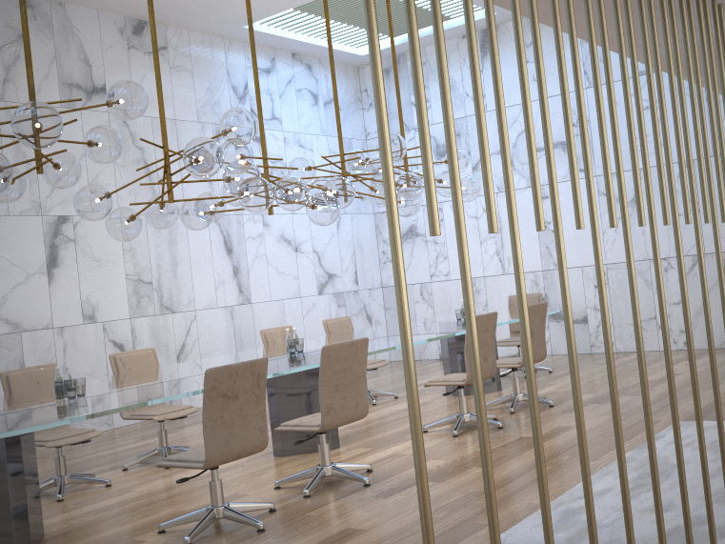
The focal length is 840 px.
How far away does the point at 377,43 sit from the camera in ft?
5.32

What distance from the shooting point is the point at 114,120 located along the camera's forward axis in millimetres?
10422

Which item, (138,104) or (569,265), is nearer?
(138,104)

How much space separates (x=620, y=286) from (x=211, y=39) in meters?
6.62

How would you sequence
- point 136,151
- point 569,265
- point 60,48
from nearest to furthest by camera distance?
point 60,48 < point 136,151 < point 569,265

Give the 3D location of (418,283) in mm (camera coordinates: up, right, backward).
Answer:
(-186, 921, -13773)

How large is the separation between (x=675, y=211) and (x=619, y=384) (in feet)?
20.7

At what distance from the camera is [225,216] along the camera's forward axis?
38.2ft

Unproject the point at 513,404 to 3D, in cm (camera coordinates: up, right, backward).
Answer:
(-126, 144, -796)

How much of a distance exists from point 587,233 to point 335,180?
578 cm

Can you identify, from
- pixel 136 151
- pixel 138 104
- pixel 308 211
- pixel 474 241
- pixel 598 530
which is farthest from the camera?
pixel 474 241

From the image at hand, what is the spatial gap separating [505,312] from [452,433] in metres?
2.85

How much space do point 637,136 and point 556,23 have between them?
9.66m

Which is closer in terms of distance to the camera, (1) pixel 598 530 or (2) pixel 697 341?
(1) pixel 598 530

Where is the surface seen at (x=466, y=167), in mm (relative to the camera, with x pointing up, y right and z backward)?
(1150, 1140, -9203)

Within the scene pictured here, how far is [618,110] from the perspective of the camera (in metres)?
11.5

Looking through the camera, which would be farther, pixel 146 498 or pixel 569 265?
pixel 569 265

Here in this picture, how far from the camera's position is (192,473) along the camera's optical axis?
22.8 feet

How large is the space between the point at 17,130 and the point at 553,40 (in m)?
8.82

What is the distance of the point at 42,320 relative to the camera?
31.1 ft

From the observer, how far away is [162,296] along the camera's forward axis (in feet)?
35.2

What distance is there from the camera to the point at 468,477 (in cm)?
566

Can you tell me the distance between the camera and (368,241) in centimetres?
1405
